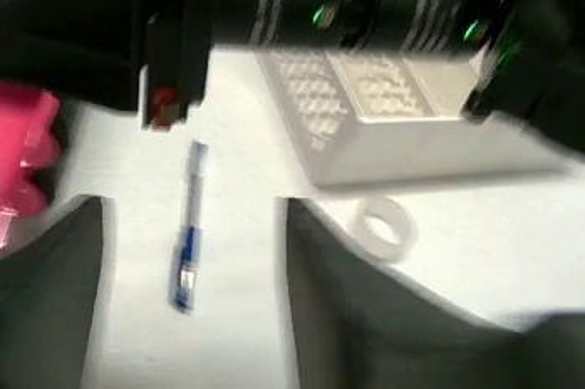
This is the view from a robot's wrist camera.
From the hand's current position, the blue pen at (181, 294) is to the left.
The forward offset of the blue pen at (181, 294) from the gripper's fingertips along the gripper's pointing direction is 13 centimetres.
